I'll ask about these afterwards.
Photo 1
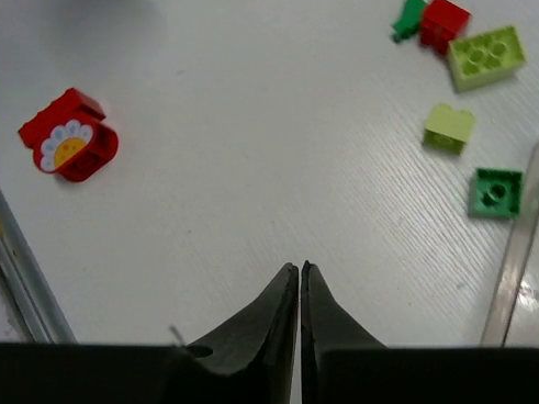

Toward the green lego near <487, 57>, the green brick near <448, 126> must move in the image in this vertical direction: up.
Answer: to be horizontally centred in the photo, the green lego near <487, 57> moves left.
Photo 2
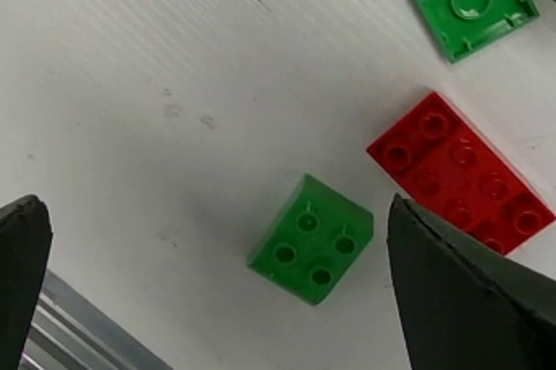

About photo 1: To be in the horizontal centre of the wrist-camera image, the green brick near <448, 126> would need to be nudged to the left.
